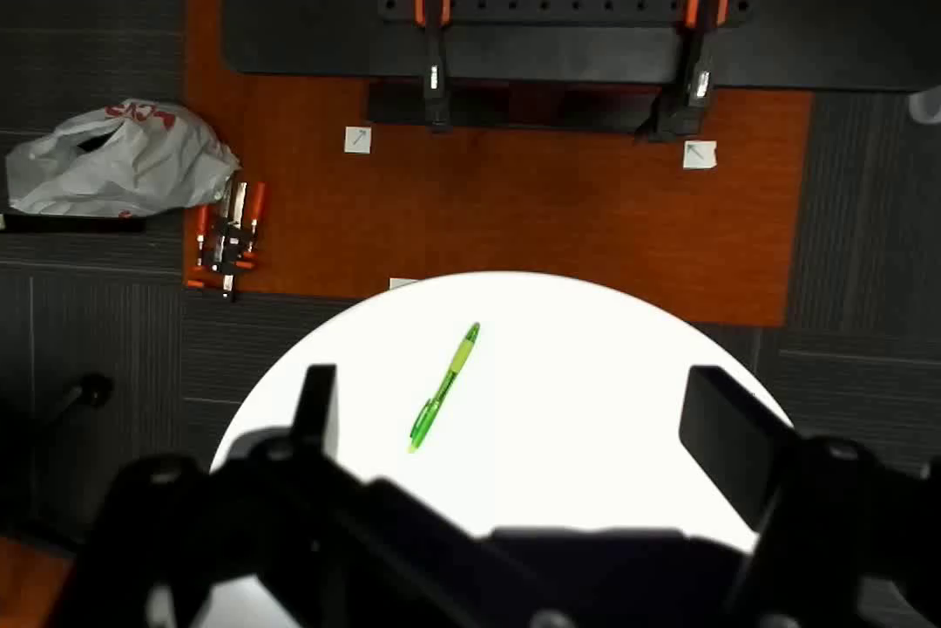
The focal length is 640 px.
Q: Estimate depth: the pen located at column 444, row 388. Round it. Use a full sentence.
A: Measured from the camera, the pen located at column 444, row 388 is 23 inches away.
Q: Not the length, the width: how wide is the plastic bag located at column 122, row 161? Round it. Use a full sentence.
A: The breadth of the plastic bag located at column 122, row 161 is about 9 inches.
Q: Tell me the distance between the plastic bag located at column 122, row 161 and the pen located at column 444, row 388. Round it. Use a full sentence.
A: Taking depth into account, the plastic bag located at column 122, row 161 and the pen located at column 444, row 388 are 31 inches apart.
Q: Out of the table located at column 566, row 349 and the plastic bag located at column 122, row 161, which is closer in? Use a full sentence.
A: Of the table located at column 566, row 349 and the plastic bag located at column 122, row 161, the one in front from the camera's view is the table.
